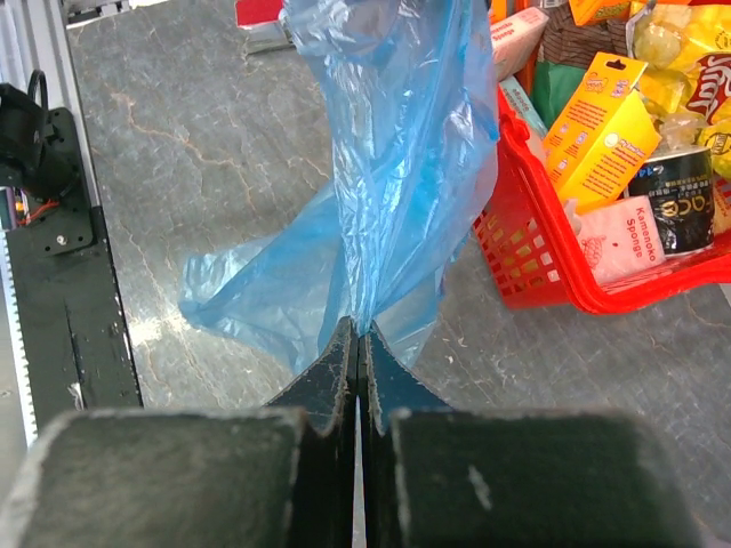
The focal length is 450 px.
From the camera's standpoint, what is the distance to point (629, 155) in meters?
0.426

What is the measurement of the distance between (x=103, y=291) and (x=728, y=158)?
707 millimetres

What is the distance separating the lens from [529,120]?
509mm

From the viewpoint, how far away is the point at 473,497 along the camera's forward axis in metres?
0.030

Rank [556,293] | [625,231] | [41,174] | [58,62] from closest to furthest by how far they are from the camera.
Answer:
[556,293]
[625,231]
[41,174]
[58,62]

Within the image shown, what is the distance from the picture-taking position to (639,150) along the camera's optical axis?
42.5 cm

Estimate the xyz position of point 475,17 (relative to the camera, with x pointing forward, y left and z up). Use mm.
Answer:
(175, -44, 102)

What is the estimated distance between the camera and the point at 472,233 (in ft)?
1.832

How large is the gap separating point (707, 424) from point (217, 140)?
2.253 ft

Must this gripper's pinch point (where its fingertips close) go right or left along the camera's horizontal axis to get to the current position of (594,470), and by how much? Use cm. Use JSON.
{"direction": "right", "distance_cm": 1.8}

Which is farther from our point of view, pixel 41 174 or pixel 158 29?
pixel 158 29

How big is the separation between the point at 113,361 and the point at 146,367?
0.130 ft

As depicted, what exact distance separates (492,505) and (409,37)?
176mm

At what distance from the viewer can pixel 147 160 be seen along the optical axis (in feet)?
1.894

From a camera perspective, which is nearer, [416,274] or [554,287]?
[416,274]

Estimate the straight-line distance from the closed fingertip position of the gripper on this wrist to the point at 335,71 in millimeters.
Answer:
100

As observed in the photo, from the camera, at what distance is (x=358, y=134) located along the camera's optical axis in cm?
17.1

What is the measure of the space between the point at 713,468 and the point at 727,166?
33.3cm

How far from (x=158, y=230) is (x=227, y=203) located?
92 mm

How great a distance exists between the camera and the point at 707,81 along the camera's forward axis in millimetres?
432

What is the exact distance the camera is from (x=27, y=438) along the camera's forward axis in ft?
1.629

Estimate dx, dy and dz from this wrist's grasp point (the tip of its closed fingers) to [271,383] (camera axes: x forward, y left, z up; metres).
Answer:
(0.364, 0.104, -0.106)

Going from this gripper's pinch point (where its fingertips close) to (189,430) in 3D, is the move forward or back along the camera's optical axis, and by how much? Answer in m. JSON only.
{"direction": "back", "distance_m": 0.116}

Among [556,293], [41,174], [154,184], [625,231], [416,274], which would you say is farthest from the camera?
[154,184]

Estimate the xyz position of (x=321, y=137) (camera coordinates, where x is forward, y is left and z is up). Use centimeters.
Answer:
(58.7, 5.5, 18.1)

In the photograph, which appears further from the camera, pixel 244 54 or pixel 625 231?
pixel 244 54

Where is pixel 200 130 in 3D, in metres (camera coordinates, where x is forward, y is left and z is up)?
(0.588, 0.215, 0.191)
